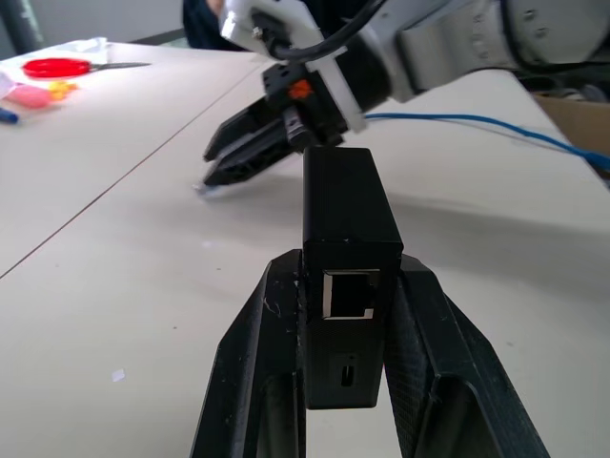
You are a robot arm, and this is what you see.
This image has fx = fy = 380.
**The surface at <392, 317> — depth (mm)? No need to be exact. Digits only.**
81

**Depth comparison between the surface at <56, 112> and the surface at <327, 197>: which is farther?**
surface at <56, 112>

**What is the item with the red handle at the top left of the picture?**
A pair of scissors

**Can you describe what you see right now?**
My gripper is holding a small black box with a square port over a white table, while another robot arm with a black gripper reaches down to the table behind it.

**Range to the surface at <400, 322> (mm)? No need to be exact. Digits only.**
75

**Is the small black box near <348, 287> out past 40 mm from the camera? Write 1 for yes and 0 for no.**
1

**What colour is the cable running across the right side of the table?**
Blue

